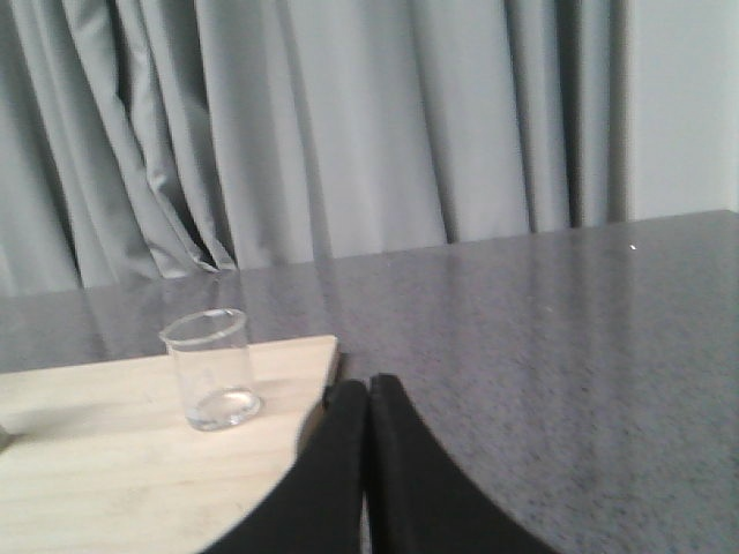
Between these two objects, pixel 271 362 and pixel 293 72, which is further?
pixel 293 72

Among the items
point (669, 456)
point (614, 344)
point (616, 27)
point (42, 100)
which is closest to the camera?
point (669, 456)

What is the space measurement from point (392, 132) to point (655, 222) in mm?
355

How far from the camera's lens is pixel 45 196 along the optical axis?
0.797 meters

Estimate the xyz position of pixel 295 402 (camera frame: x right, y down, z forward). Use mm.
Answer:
(-50, 88, 363)

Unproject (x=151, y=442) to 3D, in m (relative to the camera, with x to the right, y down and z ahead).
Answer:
(-0.132, 0.105, 0.338)

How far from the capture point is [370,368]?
0.433 m

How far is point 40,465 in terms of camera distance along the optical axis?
1.080 ft

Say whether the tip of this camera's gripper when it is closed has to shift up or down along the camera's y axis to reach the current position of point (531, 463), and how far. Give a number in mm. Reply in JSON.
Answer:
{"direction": "down", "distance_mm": 72}

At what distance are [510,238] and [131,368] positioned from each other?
493 mm

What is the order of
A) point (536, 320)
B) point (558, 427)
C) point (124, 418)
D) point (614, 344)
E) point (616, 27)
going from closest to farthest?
point (558, 427) < point (124, 418) < point (614, 344) < point (536, 320) < point (616, 27)

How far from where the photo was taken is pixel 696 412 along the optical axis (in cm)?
32.2

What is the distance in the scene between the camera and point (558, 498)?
0.891 ft

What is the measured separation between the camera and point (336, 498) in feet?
0.239

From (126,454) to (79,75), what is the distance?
59.0 cm

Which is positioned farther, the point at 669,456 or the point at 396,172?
the point at 396,172

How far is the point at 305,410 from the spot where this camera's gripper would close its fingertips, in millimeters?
245

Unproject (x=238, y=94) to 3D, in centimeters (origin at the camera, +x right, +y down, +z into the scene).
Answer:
(-17.6, -22.2, 73.9)

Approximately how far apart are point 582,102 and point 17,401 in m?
0.677

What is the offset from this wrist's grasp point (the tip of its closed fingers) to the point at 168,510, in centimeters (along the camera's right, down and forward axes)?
(-9.9, 8.6, 15.5)

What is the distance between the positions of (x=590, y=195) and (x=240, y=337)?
0.556m

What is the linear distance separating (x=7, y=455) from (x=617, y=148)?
716 millimetres

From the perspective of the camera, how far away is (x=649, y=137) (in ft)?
2.345

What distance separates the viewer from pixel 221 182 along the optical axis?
770 mm

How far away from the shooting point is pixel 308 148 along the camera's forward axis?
2.568 ft

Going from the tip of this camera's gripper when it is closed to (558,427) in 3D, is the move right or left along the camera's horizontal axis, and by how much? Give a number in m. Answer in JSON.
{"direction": "right", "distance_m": 0.105}

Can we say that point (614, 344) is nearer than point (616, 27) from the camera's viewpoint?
Yes
